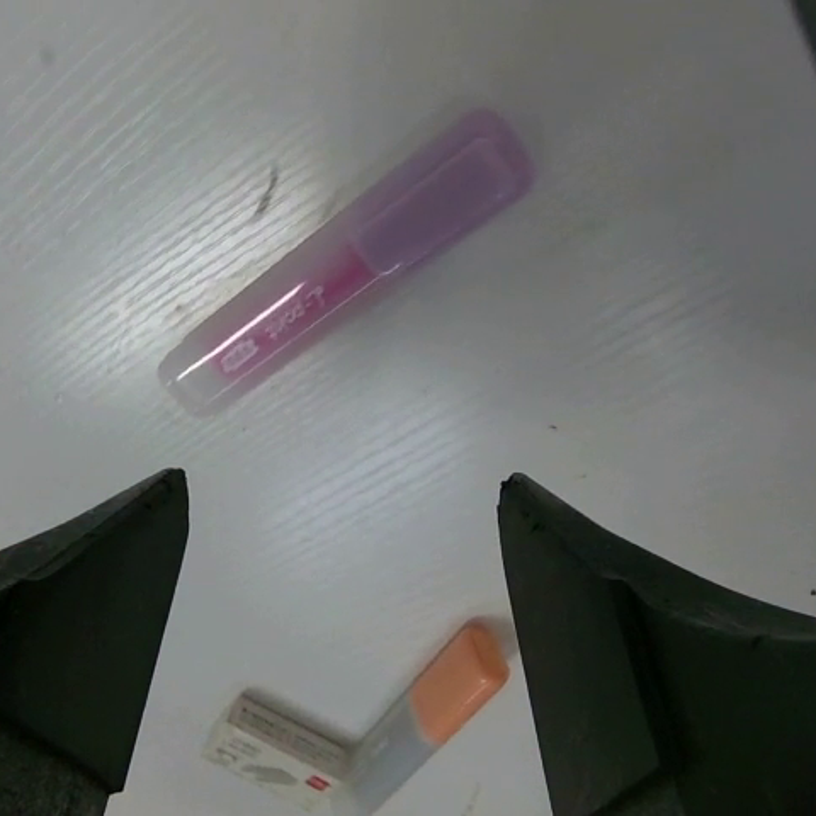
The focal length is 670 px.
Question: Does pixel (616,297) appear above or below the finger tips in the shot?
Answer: Above.

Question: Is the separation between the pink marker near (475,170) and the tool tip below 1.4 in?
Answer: No.

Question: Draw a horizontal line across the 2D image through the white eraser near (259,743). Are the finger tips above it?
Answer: Yes.

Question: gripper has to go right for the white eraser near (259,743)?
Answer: No.

